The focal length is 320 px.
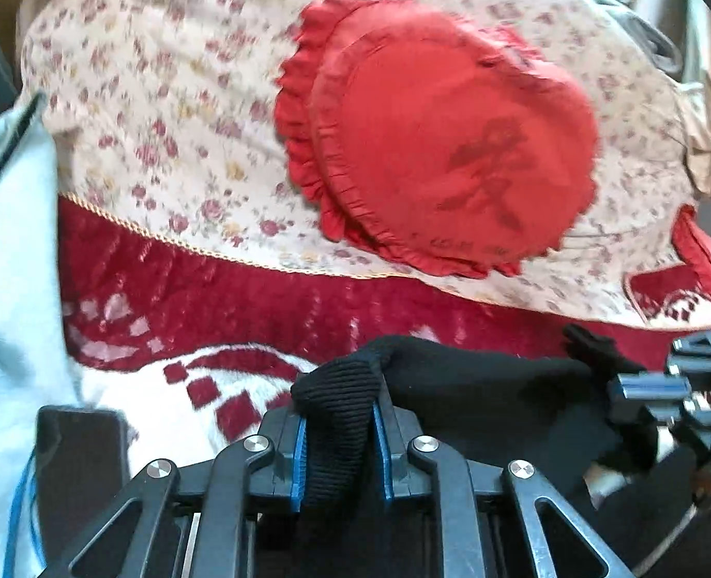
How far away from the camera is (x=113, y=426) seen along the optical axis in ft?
0.484

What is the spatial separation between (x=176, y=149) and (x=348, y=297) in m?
0.285

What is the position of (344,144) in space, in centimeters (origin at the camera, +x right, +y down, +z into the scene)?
(-0.9, -13.6, 27.7)

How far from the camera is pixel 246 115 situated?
1.066 feet

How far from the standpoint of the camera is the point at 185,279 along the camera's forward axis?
250 millimetres

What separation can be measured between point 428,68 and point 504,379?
0.866ft

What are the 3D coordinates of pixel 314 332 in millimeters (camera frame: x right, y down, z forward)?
(-31, 33, 242)

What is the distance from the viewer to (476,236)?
1.106 ft

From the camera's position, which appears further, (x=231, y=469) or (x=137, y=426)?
(x=137, y=426)

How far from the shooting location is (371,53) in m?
0.231

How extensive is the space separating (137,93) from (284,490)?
46.2 cm

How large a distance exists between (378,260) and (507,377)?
223 mm

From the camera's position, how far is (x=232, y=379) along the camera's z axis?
20.2 cm

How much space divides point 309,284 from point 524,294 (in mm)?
287

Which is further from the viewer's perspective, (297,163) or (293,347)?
(297,163)

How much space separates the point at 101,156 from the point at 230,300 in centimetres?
26.8

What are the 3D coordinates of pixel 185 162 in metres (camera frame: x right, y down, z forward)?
(-0.206, -0.160, 0.331)

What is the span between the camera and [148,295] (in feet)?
0.756

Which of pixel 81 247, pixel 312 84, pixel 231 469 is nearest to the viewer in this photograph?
pixel 231 469

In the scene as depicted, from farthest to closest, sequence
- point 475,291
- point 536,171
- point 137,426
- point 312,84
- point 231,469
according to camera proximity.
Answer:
point 475,291 → point 536,171 → point 312,84 → point 137,426 → point 231,469

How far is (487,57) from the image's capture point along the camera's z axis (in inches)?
9.05

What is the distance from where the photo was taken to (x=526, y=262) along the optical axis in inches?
18.77
